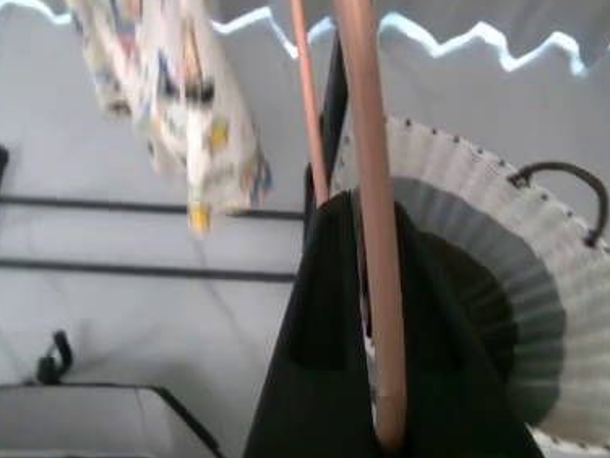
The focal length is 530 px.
**Question:** Not the pixel distance, the real one: how far is the surface at 536,293 from the surface at 206,304? Round it. Answer in a sentence.
**Answer:** As the crow flies, the surface at 536,293 to the surface at 206,304 is 26 in.

**Question:** How far would I have to move to get from the surface at 472,237 to the surface at 515,262 in a straight line? Round it. Answer in a sentence.
**Answer:** The estimated distance from the surface at 515,262 to the surface at 472,237 is 3 in.

**Question:** Give me the range from the camera to the surface at 536,293. Round it. Answer in a sentence.
**Answer:** Looking through the camera, the surface at 536,293 is about 36 in away.

**Question:** In this image, which is closer: the surface at 47,82 or the surface at 128,359? Answer in a sentence.
**Answer:** For the surface at 47,82 versus the surface at 128,359, closer to the camera is the surface at 128,359.

